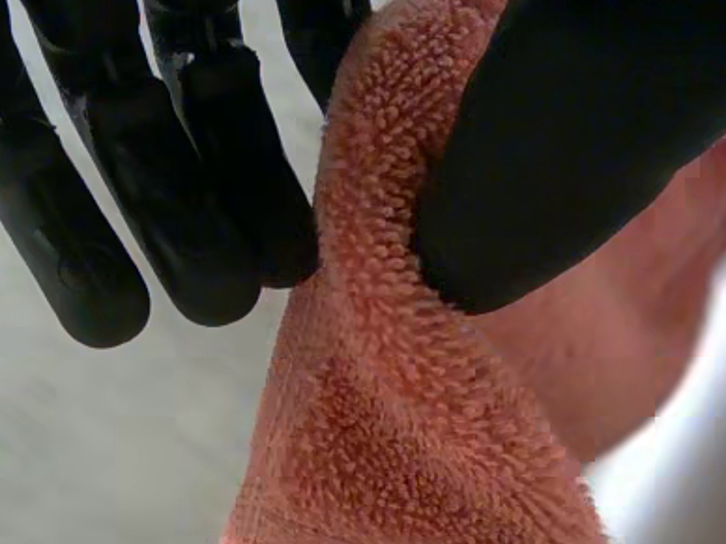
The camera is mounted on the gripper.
- what depth is pixel (122, 429) at
Roughly is fine. Spell it out.
- Fifty-six centimetres.
- In this photo, does pixel (174, 393) lie less than 30 centimetres from the point the shot was taken from?
- No.
- Camera-to-pixel (163, 434) range? Roughly is fine. Spell it out.
- Fifty-seven centimetres.
- Estimate the distance between the camera and pixel (32, 402). Roughly is fine. Spell it out.
- Fifty-five centimetres.
- What is the depth value of pixel (57, 528)? Roughly is fine. Spell it out.
- Fifty-two centimetres.
- Need depth of pixel (687, 516) from the camera. Roughly is fine. Spell it out.
- Forty-nine centimetres.
- Estimate the distance between the camera and pixel (2, 389). Roughly is fine. Spell it out.
- Fifty-five centimetres.
- Give me the direct distance from pixel (163, 434) to pixel (122, 429). Roughly is fine. Spell it out.
- Three centimetres.
